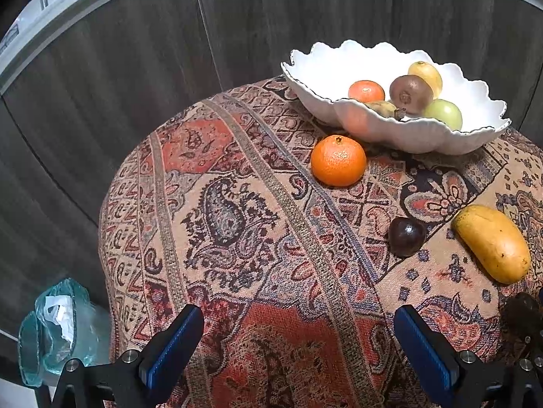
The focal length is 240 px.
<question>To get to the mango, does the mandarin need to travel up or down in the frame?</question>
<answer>down</answer>
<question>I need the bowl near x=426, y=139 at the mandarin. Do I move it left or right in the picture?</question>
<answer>left</answer>
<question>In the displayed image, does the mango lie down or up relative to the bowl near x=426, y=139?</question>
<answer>down</answer>
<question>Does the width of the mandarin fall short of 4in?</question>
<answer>yes</answer>
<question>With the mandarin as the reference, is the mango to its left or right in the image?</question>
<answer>right</answer>
